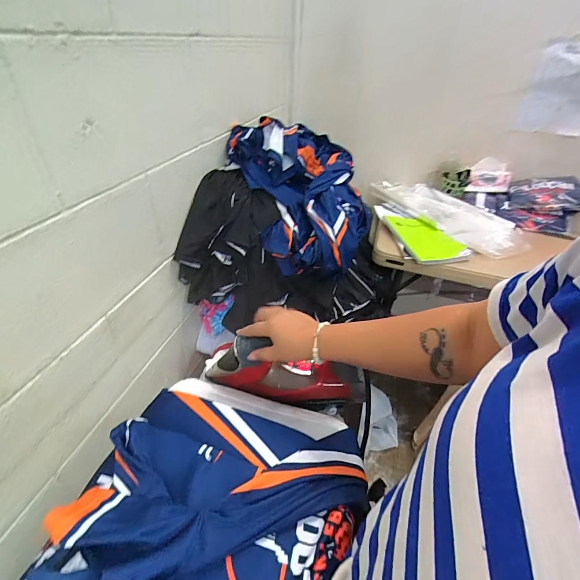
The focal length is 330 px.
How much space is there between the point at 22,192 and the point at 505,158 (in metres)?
1.45

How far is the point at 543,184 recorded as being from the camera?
3.845ft

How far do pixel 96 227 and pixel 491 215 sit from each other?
1220 millimetres

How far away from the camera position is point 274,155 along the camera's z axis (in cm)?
84.0

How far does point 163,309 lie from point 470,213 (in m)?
1.07

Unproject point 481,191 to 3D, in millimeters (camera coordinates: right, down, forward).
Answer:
(715, -368, 1248)

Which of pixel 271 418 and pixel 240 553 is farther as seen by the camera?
pixel 271 418

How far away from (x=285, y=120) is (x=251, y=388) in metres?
1.22

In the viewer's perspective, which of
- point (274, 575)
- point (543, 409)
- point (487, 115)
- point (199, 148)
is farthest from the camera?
point (487, 115)

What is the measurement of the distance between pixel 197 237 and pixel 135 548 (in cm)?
60.6

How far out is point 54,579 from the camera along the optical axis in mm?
358

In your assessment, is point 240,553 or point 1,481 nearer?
point 240,553

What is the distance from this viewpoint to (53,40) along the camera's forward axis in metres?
0.45

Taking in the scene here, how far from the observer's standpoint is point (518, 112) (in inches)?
44.60

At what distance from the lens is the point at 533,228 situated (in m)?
1.16

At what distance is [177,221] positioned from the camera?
2.542ft

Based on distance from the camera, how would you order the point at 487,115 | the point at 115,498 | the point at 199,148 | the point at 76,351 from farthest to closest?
the point at 487,115 > the point at 199,148 > the point at 76,351 > the point at 115,498

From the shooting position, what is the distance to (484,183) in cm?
123.5

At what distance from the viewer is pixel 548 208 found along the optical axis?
114.4 centimetres

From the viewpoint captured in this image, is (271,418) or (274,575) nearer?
(274,575)

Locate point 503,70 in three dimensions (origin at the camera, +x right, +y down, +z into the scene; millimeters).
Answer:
(658, -675, 1025)

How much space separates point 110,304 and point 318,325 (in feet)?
1.34

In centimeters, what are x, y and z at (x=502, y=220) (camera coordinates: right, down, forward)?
(73.1, -24.1, 114.9)
